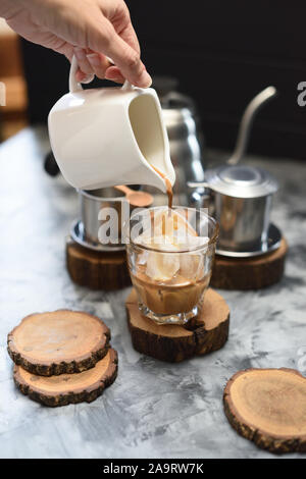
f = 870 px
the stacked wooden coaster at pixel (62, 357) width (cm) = 9.1
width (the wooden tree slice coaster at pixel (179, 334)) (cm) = 8.4
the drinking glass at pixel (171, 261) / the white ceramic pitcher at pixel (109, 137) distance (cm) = 11.6
